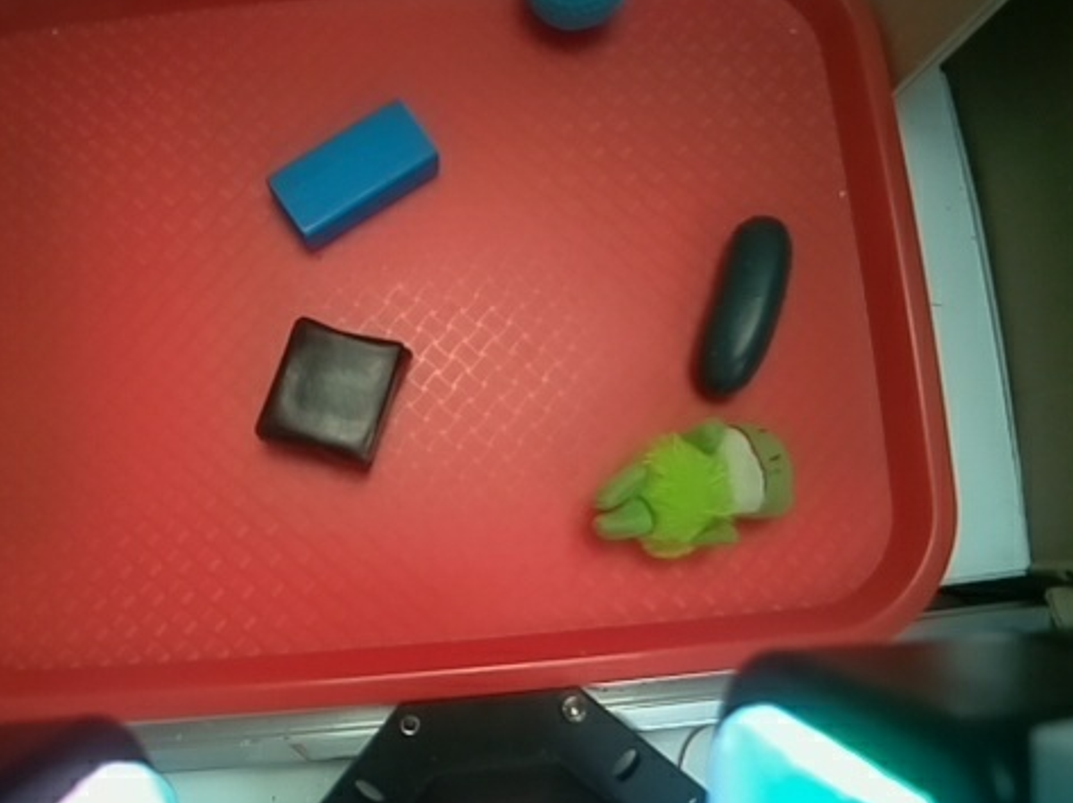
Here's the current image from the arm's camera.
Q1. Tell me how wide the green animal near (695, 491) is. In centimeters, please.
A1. 4.2 cm.

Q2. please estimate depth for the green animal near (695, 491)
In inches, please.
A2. 10.2 in.

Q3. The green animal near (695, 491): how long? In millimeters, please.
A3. 73 mm.

